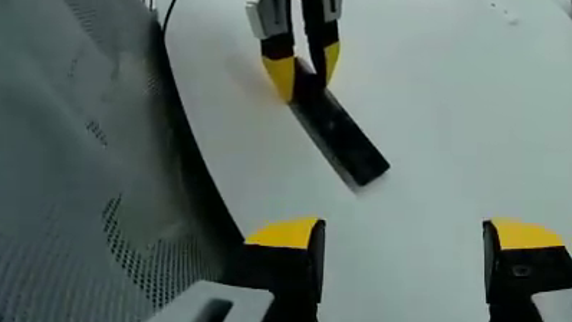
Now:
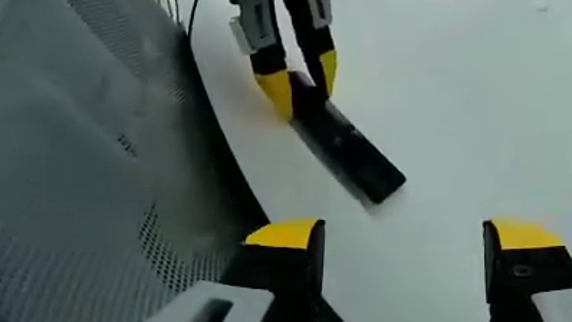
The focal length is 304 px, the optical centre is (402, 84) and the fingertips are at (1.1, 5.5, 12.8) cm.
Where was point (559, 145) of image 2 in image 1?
[522, 156]
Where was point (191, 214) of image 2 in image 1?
[156, 206]
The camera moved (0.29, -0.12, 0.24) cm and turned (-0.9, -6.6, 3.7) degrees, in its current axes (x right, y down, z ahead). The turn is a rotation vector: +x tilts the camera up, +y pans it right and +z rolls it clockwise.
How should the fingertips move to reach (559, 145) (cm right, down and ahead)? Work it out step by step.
Match in image 1: (522, 156)
Lens distortion: too large to triangulate
Depth ≈ 32.7 cm
Right of the camera ≈ 19.1 cm
Down from the camera ≈ 7.5 cm
Offset = (right, down, depth) − fingertips = (19.1, 7.5, 32.7) − (1.1, 5.5, 12.8) = (18.0, 2.0, 19.9) cm
Between the fingers? no
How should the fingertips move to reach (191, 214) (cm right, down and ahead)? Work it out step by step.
Match in image 1: (156, 206)
Lens distortion: too large to triangulate
Depth ≈ 18.2 cm
Right of the camera ≈ -16.7 cm
Down from the camera ≈ 10.4 cm
Offset = (right, down, depth) − fingertips = (-16.7, 10.4, 18.2) − (1.1, 5.5, 12.8) = (-17.8, 4.9, 5.4) cm
Between the fingers? no
